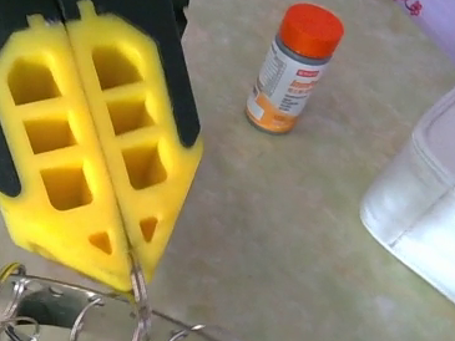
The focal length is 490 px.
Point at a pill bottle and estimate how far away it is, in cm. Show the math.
Pixel: (306, 42)
Edges: (261, 128), (322, 8)
Apparent span = sqrt((322 - 261)^2 + (128 - 8)^2) = 135 px
True span: about 11.4 cm
Distance from the camera = focal length * true span / apparent span = 490 * 11.4 / 135 = 41.4 cm
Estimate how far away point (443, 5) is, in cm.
66.2
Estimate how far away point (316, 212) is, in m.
0.43
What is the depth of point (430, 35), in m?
0.68
